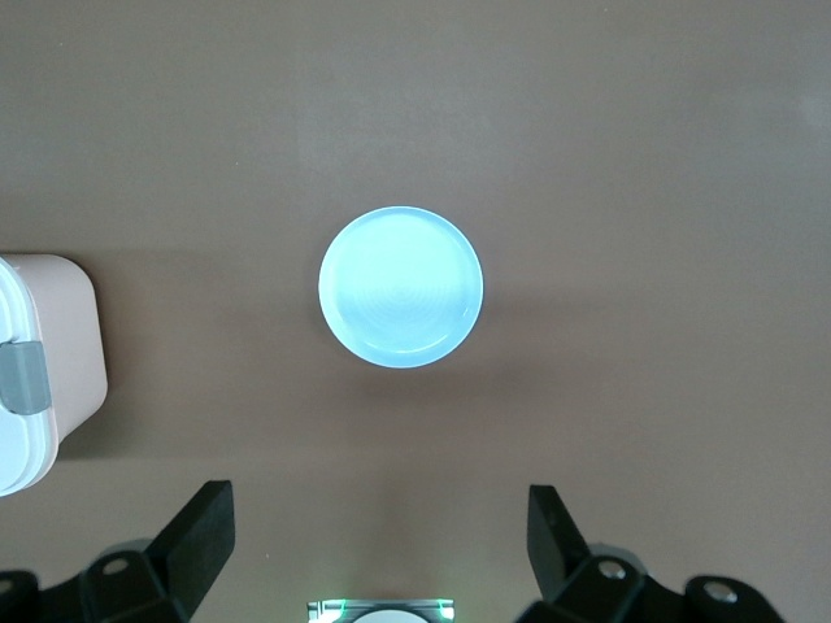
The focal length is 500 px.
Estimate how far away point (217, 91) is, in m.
0.536
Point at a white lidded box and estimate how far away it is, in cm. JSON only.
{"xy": [39, 377], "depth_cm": 44.3}
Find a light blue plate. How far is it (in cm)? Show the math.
Pixel: (401, 286)
Endpoints: (318, 287), (483, 287)
Apparent size = 483 - 318 = 165 px
Real size ≈ 18.6 cm
Depth = focal length * real size / apparent size = 500 * 18.6 / 165 = 56.4 cm
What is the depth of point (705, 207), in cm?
57.0
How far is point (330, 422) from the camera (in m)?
0.618
